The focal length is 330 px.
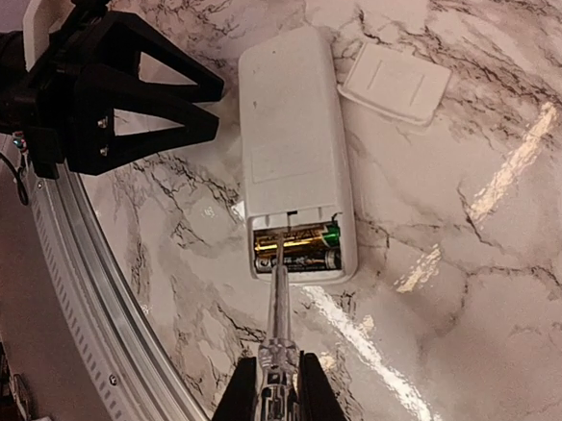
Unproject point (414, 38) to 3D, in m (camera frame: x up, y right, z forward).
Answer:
(0.086, 0.069, 0.144)

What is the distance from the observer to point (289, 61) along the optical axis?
6.28 inches

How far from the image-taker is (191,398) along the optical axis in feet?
0.647

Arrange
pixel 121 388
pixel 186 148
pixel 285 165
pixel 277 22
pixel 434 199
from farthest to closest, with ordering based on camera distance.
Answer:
1. pixel 121 388
2. pixel 186 148
3. pixel 277 22
4. pixel 285 165
5. pixel 434 199

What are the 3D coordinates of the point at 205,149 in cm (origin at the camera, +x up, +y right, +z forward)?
(3.9, -4.8, 20.7)

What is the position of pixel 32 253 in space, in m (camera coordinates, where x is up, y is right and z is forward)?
(-0.061, -0.339, 0.362)

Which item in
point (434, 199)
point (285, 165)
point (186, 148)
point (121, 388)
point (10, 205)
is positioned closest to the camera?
point (434, 199)

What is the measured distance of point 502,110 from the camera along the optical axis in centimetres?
12.1

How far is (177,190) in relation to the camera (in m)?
0.217

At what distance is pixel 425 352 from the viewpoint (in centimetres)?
13.1

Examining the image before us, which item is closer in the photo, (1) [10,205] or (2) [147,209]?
(2) [147,209]

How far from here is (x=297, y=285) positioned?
6.53 inches

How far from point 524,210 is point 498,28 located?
0.089m

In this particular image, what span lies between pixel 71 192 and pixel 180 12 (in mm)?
215

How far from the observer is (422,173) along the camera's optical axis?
0.458 ft

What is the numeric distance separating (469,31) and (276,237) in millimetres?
142

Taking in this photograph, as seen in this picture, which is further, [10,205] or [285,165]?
[10,205]

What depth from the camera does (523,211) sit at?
0.115m

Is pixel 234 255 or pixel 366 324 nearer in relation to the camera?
pixel 366 324

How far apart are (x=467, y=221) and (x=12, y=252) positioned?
60.8 cm

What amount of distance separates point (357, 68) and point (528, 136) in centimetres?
9.1

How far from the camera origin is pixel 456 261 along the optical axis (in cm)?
12.9
